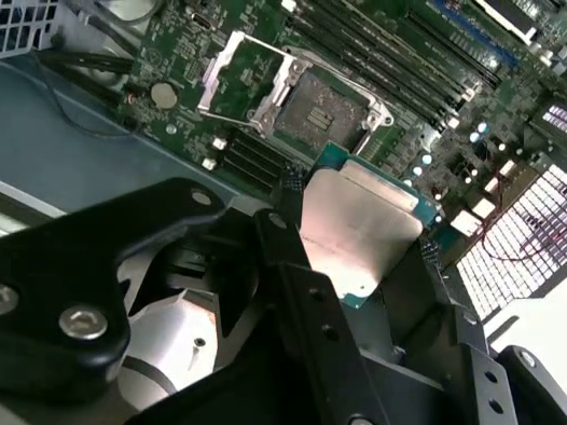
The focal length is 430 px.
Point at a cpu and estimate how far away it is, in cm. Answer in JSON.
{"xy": [361, 241], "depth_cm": 14.7}
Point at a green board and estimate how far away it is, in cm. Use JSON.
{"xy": [451, 129], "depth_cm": 34.7}
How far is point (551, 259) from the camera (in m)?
0.27
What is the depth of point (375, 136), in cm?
35.1
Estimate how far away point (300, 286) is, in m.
0.09
